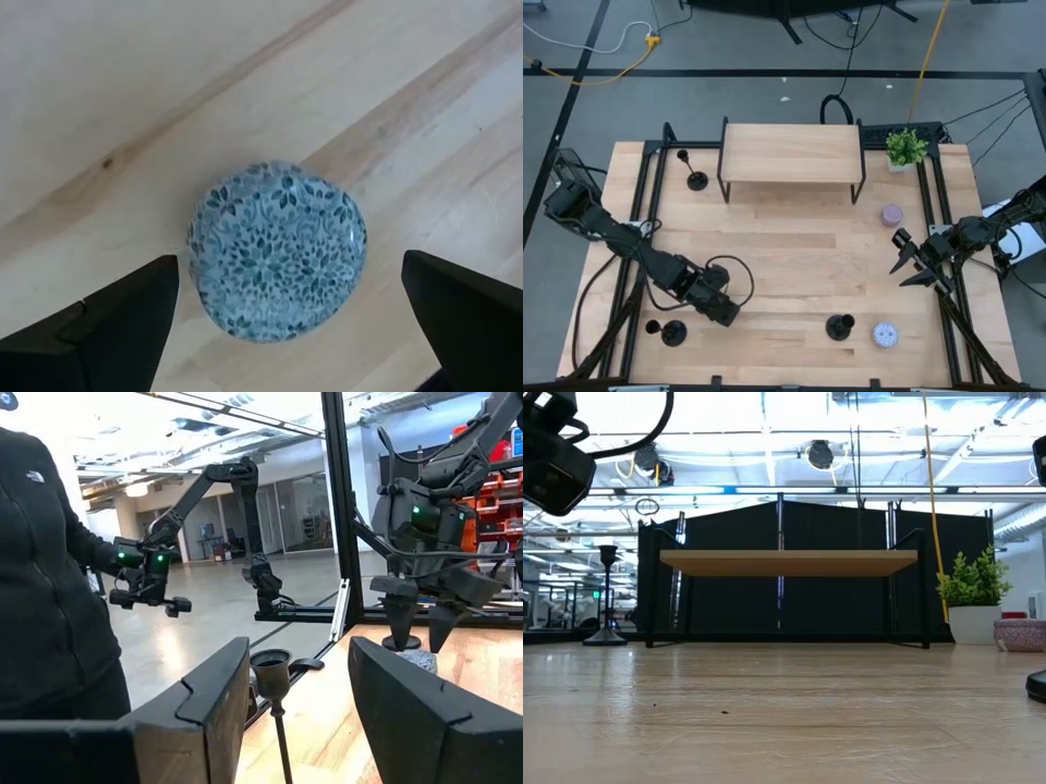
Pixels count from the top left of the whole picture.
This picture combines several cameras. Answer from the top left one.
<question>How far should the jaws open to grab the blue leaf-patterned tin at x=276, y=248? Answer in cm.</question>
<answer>6.1 cm</answer>
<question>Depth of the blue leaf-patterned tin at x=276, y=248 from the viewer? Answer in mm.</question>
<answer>117 mm</answer>
